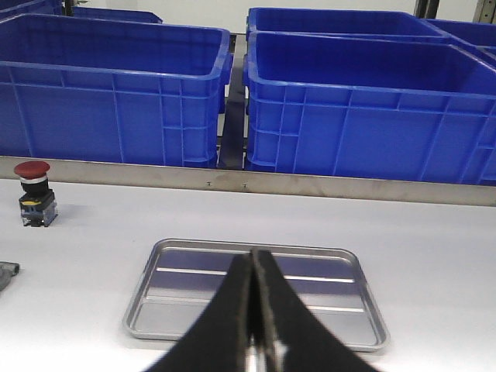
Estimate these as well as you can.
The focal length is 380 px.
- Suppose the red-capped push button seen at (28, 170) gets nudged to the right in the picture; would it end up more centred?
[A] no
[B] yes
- [B] yes
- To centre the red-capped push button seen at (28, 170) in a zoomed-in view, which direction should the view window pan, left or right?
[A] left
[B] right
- [A] left
